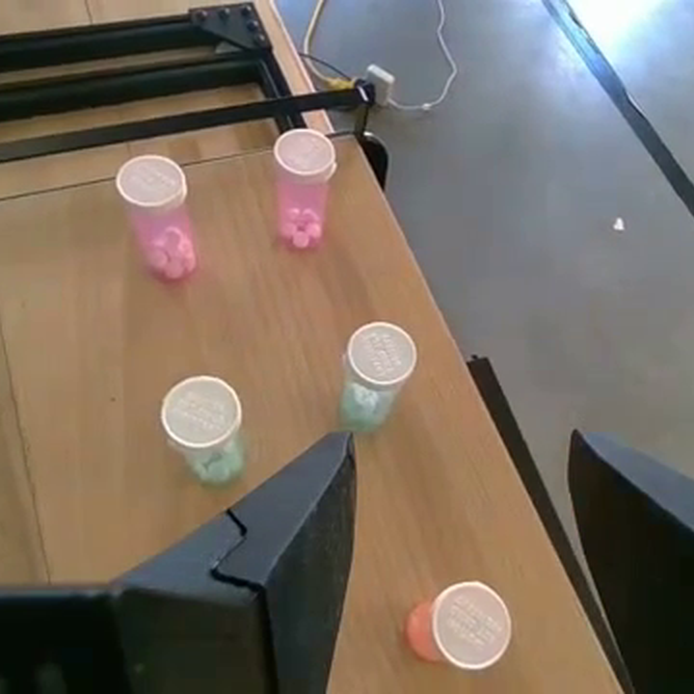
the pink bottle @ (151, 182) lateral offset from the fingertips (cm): left: 12
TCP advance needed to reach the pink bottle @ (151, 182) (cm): 16
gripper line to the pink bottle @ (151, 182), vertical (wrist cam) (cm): up: 3
